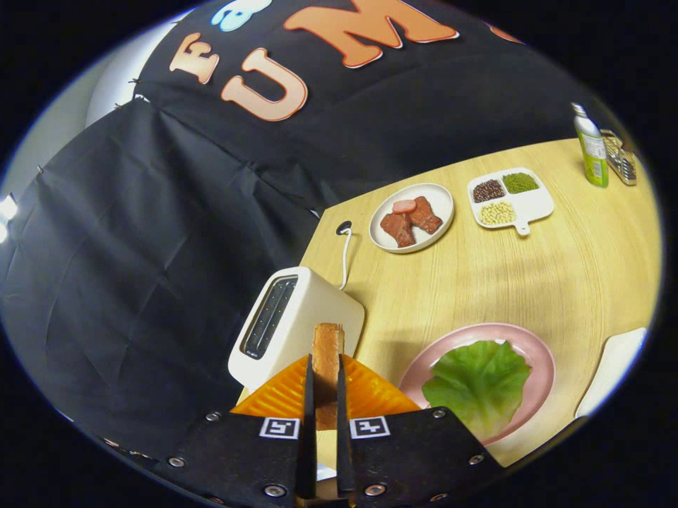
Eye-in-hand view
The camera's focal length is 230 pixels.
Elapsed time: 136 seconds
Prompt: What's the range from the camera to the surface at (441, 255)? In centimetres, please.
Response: 39.0 cm

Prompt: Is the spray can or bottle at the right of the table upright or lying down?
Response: It is standing upright.

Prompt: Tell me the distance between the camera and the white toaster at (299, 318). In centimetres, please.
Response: 28.7 cm

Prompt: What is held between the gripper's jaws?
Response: The gripper is holding a brown piece that looks like a slice of bread.

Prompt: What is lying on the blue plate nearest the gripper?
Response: The plate nearest the gripper is pink rather than blue, and a green leaf lies on it.

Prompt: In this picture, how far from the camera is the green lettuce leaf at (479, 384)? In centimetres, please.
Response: 18.4 cm

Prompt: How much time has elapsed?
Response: 136 seconds have elapsed.

